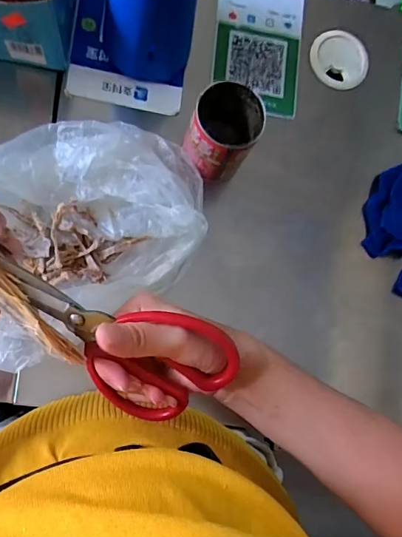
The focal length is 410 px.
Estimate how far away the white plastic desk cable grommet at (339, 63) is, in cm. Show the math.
Edge pixels: (338, 29), (338, 90)
Actual size ≈ 7.0 cm
Size in the image = 90 − 29 = 61 px
Depth = focal length × actual size ÷ size in the image = 410 × 7.0 ÷ 61 = 47.0 cm
